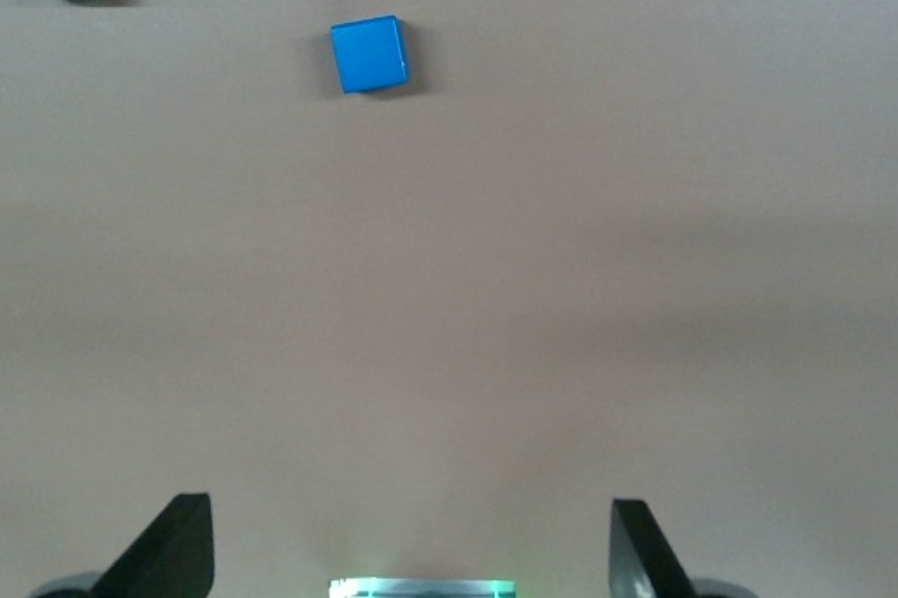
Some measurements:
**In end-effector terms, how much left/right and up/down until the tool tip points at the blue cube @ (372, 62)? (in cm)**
5.4 to the left and 17.2 up

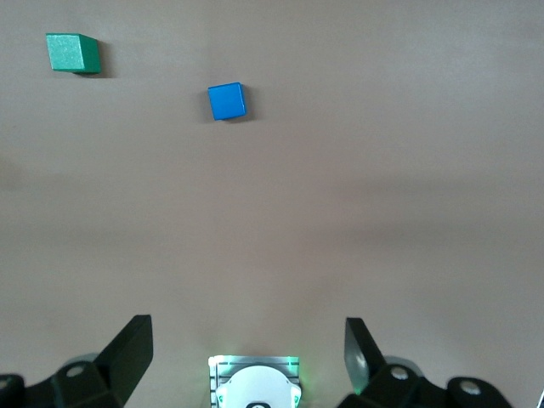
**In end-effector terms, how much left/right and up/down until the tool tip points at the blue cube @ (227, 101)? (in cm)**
5.7 to the left and 17.8 up

